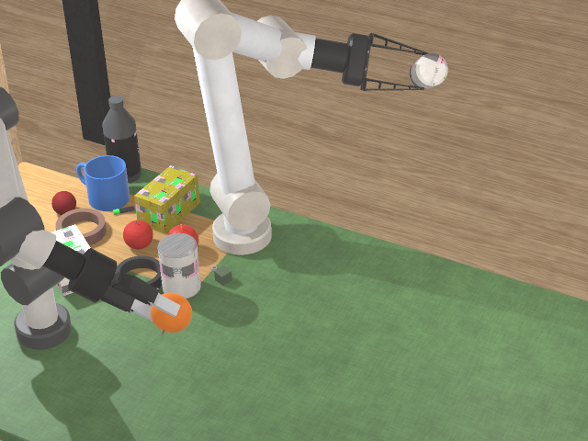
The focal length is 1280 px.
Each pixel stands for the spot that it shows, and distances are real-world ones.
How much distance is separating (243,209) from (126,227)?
0.816 feet

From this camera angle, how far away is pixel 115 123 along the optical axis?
267.0cm

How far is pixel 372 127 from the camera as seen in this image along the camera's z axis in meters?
4.425

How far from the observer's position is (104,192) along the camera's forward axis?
2.647 m

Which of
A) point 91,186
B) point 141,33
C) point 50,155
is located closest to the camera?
point 91,186

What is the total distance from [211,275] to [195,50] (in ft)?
1.514

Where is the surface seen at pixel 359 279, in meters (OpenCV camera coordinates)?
(0.127, 0.115, 2.478)

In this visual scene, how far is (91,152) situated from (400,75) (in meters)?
1.172

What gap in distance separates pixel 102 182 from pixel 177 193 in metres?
0.162

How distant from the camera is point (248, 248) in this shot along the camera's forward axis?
8.316ft

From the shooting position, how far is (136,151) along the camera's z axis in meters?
2.727

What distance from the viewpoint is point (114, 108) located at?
266.4 cm

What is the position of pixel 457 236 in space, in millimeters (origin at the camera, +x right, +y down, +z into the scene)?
(501, 49, 3928)

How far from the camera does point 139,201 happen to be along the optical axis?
2.597m

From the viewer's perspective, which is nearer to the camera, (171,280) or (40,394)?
(40,394)

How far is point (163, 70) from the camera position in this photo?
15.650 feet

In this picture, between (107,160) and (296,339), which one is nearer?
(296,339)
